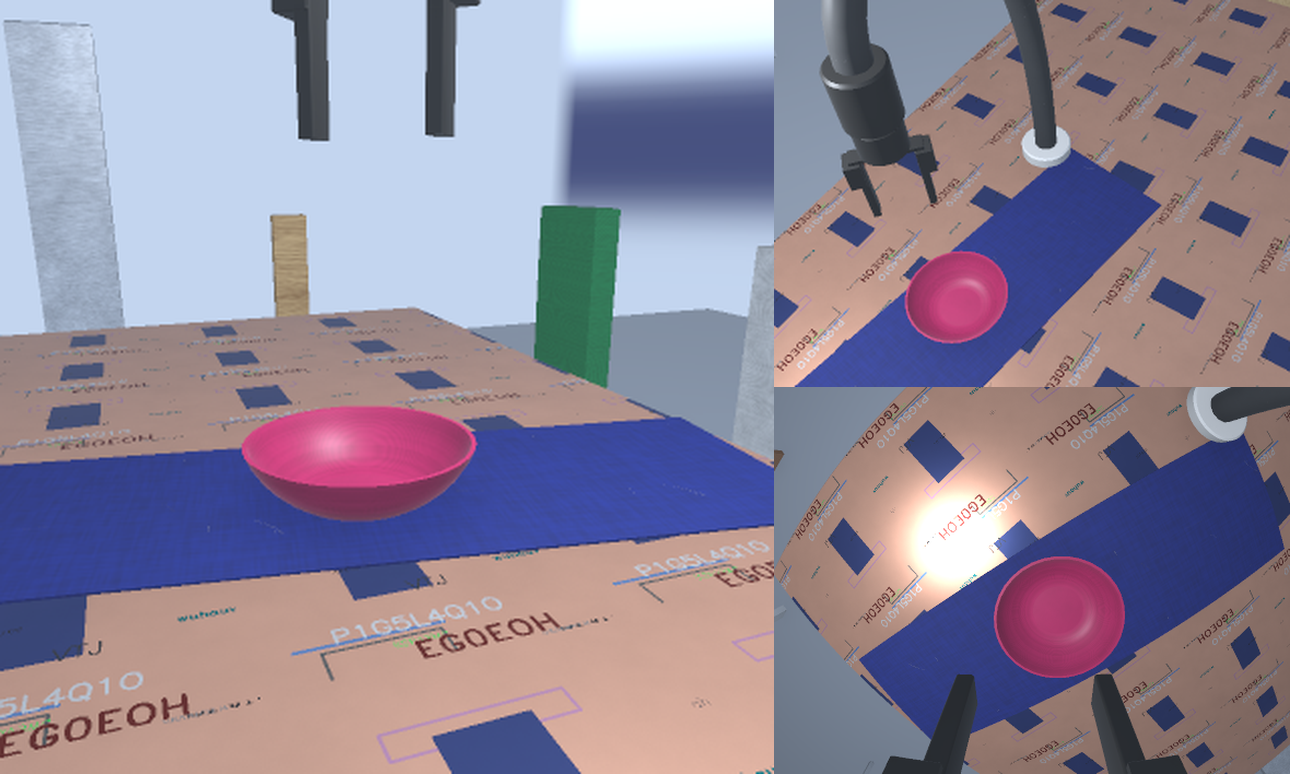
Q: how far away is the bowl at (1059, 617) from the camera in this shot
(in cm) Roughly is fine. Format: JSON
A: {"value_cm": 38}
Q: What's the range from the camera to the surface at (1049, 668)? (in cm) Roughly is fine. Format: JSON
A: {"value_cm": 37}
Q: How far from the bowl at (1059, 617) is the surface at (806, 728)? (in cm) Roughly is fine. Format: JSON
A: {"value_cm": 235}
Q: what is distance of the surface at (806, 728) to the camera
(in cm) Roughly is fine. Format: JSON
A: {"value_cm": 159}
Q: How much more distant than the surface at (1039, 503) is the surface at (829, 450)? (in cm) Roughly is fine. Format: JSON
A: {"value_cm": 78}
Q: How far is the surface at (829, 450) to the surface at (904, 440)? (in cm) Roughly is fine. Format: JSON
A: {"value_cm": 123}
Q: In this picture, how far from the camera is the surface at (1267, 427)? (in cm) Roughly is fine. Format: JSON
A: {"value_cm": 31}
